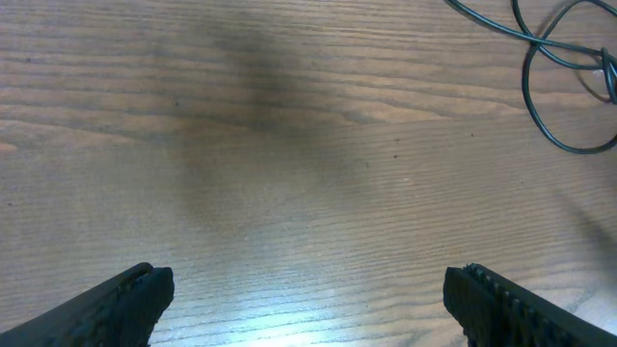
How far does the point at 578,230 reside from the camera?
1.013 ft

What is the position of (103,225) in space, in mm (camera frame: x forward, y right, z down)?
(218, -146, 36)

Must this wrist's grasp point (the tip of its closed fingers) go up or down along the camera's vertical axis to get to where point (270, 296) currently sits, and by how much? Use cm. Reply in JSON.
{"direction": "down", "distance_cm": 5.8}

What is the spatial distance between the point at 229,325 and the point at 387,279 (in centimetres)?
12.7

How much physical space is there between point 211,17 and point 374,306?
0.273m

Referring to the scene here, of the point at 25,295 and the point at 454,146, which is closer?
the point at 25,295

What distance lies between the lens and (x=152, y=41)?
246 millimetres

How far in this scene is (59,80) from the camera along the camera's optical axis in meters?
0.227

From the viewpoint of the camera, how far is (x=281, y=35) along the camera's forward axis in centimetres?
27.2

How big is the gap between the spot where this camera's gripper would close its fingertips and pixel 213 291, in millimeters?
158

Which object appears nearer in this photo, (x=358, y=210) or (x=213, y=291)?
(x=213, y=291)

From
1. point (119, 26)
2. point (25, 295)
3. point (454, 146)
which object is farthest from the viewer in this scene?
point (454, 146)

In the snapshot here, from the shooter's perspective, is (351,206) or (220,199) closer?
(220,199)

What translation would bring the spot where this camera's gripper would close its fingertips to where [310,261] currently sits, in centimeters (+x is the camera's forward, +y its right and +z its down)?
(15.1, 0.1, 3.5)

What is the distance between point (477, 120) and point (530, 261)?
0.141m

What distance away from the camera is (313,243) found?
24.9 cm

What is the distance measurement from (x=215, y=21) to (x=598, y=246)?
422mm

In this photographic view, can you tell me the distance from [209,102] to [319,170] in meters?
0.103

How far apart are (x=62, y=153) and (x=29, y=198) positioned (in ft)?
0.116

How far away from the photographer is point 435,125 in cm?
29.2

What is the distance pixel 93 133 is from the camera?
0.741 feet

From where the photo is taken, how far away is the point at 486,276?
0.252 ft

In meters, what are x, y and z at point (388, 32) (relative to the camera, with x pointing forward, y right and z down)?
(0.297, 0.073, -0.135)

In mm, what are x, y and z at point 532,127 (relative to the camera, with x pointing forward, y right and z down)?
(317, 226, -47)

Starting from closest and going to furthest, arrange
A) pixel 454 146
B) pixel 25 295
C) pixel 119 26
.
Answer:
pixel 25 295
pixel 119 26
pixel 454 146

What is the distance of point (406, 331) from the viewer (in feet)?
0.831

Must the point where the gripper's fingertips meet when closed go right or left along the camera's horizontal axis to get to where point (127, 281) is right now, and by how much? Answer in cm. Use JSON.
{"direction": "left", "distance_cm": 4.7}
